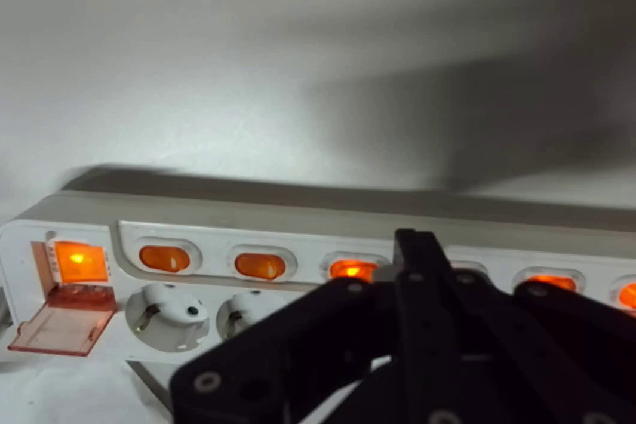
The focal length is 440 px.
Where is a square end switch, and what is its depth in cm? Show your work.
Location: (80, 261)
Endpoints: (54, 262), (106, 262)
Size in pixels = 106 − 54 = 52 px
True size ≈ 2.3 cm
Distance = focal length × true size / size in pixels = 440 × 2.3 / 52 = 19.5 cm
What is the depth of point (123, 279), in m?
0.195
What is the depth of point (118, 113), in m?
0.202
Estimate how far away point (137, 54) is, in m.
0.190
